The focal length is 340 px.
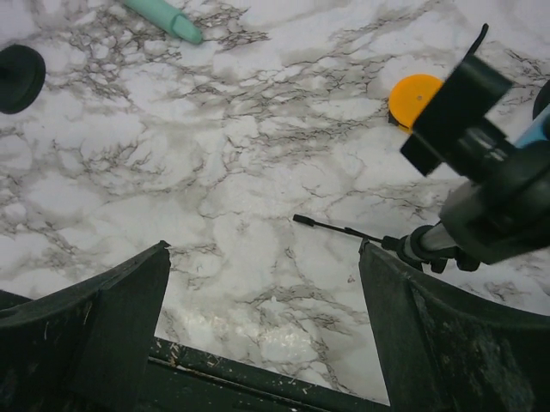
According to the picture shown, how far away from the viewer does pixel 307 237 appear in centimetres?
35.9

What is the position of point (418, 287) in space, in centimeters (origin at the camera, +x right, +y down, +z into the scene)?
(3.9, 2.2, 9.4)

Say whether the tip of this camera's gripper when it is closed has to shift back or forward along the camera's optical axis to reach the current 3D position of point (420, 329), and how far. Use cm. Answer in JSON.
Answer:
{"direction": "back", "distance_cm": 6.2}

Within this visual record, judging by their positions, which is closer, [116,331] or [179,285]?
[116,331]

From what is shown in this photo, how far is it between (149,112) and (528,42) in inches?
17.08

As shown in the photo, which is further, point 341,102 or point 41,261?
point 41,261

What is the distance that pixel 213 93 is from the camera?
1.382ft

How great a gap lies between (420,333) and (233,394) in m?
0.325

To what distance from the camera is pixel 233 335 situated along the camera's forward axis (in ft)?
1.192

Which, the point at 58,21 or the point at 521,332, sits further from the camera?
the point at 58,21

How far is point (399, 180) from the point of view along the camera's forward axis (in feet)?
1.126

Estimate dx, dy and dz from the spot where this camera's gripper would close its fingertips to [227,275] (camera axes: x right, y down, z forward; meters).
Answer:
(-0.050, 0.055, 0.227)

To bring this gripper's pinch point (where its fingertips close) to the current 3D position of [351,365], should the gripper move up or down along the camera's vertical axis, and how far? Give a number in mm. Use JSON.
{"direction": "down", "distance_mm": 134}

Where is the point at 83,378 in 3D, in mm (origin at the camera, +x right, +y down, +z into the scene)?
(-48, 43, 83)

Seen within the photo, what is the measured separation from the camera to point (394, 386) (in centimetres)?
10.6

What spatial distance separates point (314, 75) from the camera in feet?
1.274

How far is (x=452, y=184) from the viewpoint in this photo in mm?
329

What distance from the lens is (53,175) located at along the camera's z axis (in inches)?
18.54

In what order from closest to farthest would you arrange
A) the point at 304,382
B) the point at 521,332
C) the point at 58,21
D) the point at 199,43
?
the point at 521,332 → the point at 304,382 → the point at 199,43 → the point at 58,21

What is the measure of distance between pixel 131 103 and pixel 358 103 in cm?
30.1

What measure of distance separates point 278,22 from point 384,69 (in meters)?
0.146

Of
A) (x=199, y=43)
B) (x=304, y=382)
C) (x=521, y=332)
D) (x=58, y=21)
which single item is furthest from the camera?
(x=58, y=21)

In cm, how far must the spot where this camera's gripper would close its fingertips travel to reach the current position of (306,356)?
23.3

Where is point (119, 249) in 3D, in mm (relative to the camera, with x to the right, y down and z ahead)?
(-198, 52, 421)

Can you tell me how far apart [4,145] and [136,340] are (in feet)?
1.828

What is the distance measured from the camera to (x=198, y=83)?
43.0 centimetres

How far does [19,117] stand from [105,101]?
16.0 cm
